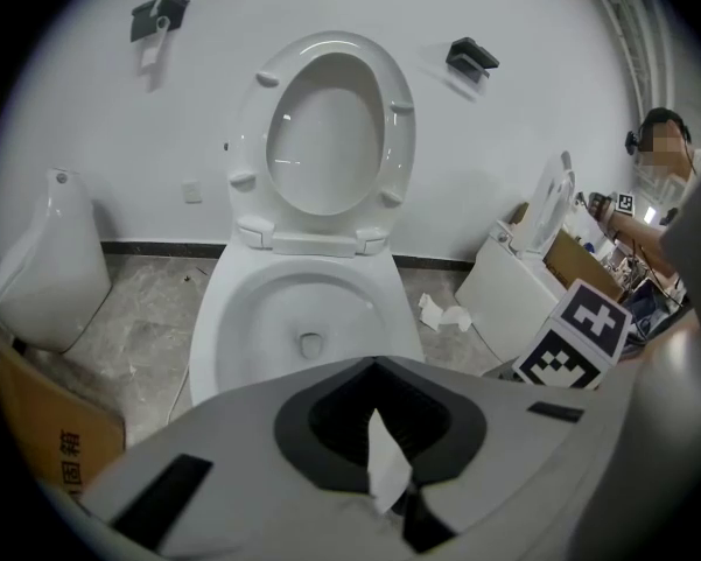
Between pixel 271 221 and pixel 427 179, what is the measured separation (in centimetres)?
68.3

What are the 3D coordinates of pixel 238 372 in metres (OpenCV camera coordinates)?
(-0.175, 0.143, 0.237)

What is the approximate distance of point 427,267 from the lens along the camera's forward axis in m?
1.064

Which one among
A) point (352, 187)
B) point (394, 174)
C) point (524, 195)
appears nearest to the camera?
point (394, 174)

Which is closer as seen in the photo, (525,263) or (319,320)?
(319,320)

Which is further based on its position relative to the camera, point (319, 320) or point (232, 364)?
point (319, 320)

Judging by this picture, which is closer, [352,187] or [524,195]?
[352,187]

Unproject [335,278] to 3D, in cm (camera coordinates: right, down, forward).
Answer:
(-3.4, -0.5, 39.7)

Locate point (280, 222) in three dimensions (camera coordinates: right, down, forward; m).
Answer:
(-0.141, -0.115, 0.331)

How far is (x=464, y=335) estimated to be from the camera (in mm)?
758

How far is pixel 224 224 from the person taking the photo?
694mm

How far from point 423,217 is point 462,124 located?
1.539 ft

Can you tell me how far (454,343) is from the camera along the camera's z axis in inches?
28.27

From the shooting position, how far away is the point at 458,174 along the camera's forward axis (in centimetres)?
64.2

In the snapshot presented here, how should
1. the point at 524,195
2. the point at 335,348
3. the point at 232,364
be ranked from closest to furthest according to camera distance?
the point at 232,364, the point at 335,348, the point at 524,195

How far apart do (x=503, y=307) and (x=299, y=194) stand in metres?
0.921

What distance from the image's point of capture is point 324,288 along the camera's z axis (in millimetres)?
448

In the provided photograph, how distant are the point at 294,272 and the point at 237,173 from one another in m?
0.222

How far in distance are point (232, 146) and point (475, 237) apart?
4.038 feet

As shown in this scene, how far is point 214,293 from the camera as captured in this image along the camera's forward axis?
0.843 ft

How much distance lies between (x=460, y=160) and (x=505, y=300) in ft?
2.226

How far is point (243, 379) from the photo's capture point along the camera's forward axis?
241 mm

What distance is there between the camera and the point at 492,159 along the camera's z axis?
0.575 metres
